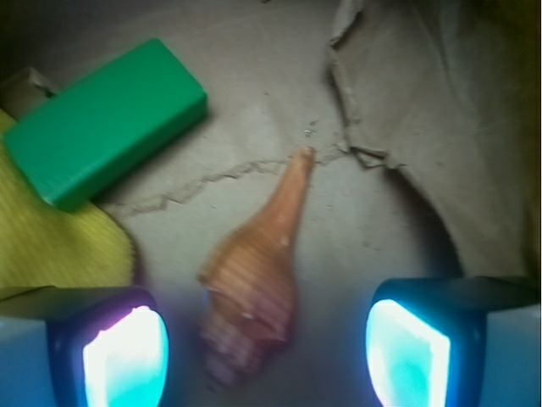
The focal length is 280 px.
How far from the camera would you say the point at x=370, y=283 is, in mm?
About 106 mm.

For this image, is the camera closer to the point at x=77, y=185 or not, when compared with the point at x=297, y=183?
Yes.

Camera-to-point at x=496, y=170 range, in mm?
About 109 mm.

From where this photo was taken, how far away is the point at x=353, y=177, in mm?
About 109 mm.

So how far away from us is the point at x=177, y=131 in this picture, in mm?
About 98 mm.

Looking at this photo, what's the depth of the point at x=399, y=220, in mm?
About 109 mm.

